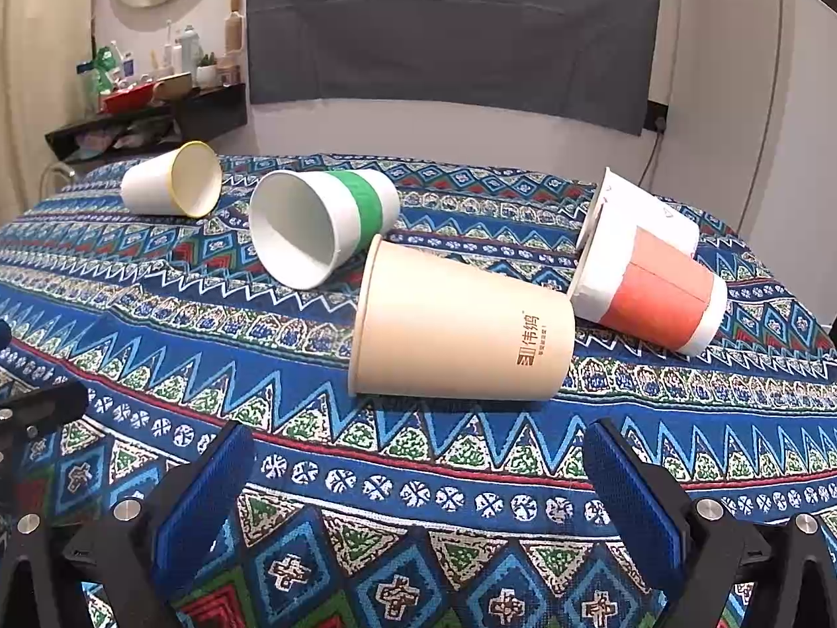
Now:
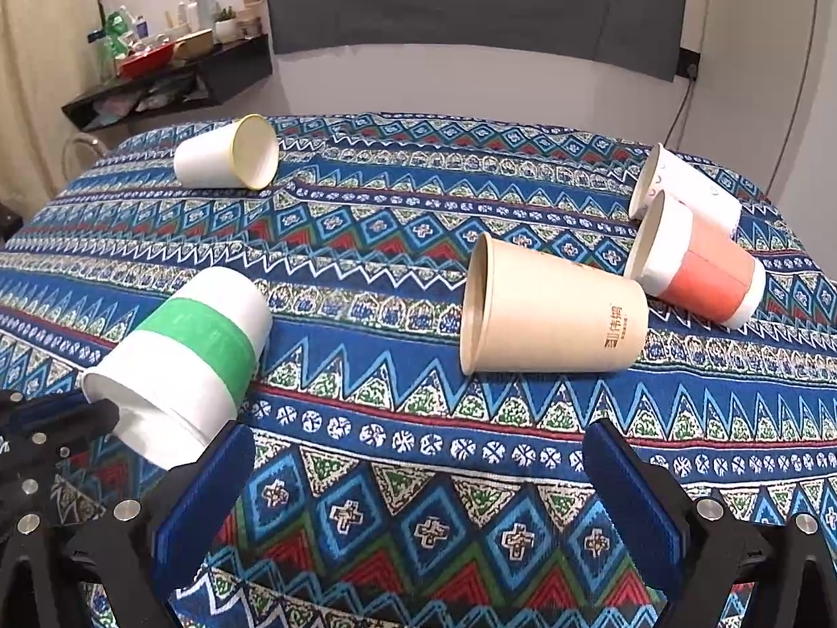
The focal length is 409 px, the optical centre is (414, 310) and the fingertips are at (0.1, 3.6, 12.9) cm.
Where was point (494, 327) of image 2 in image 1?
[374, 336]
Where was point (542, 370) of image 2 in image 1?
[445, 395]
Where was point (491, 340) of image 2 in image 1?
[372, 352]
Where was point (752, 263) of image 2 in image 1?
[710, 278]
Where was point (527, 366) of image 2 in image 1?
[422, 387]
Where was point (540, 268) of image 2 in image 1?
[438, 271]
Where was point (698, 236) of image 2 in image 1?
[643, 248]
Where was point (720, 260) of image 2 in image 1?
[670, 274]
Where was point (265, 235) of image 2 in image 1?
[188, 257]
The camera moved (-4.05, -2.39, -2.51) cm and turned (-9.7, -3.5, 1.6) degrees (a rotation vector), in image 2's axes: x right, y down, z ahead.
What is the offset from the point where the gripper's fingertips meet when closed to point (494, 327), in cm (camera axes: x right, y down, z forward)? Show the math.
In image 1: (374, 336)
Lens distortion: small
With the camera's turn undone = (374, 336) rotated by (9.7, 3.5, -1.6) degrees = (399, 267)
Disparity in x = 399 − 494 = -95 px
Pixels from centre = 399 − 414 = -15 px
Depth = (focal length × move right − pixels from centre × move ahead) ÷ disparity = (409 × (-4.05) − (-15) × (-2.51)) ÷ (-95) = (-1656.45 − 37.65) ÷ (-95) = -1694.1 ÷ (-95) = 17.8 cm
Right of the camera = (x − centre x) × depth ÷ focal length = (494 − 414) × 17.8 ÷ 409 = 3.5 cm
Down from the camera = (y − centre y) × depth ÷ focal length = (327 − 310) × 17.8 ÷ 409 = 0.7 cm
From the fingertips = (right, down, depth) − fingertips = (3.5, 0.7, 17.8) − (0.1, 3.6, 12.9) = (3.4, -2.9, 4.9) cm
Is that point where the fingertips would close? no
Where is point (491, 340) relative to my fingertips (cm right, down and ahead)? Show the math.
In image 1: (372, 352)
Lens distortion: small
With the camera's turn undone = (372, 352) rotated by (9.7, 3.5, -1.6) degrees = (397, 283)
Disparity in x = 397 − 491 = -94 px
Pixels from centre = 397 − 414 = -17 px
Depth = (focal length × move right − pixels from centre × move ahead) ÷ disparity = (409 × (-4.05) − (-17) × (-2.51)) ÷ (-94) = (-1656.45 − 42.67) ÷ (-94) = -1699.12 ÷ (-94) = 18.1 cm
Right of the camera = (x − centre x) × depth ÷ focal length = (491 − 414) × 18.1 ÷ 409 = 3.4 cm
Down from the camera = (y − centre y) × depth ÷ focal length = (340 − 310) × 18.1 ÷ 409 = 1.3 cm
From the fingertips = (right, down, depth) − fingertips = (3.4, 1.3, 18.1) − (0.1, 3.6, 12.9) = (3.3, -2.3, 5.2) cm
Is that point where the fingertips would close? no
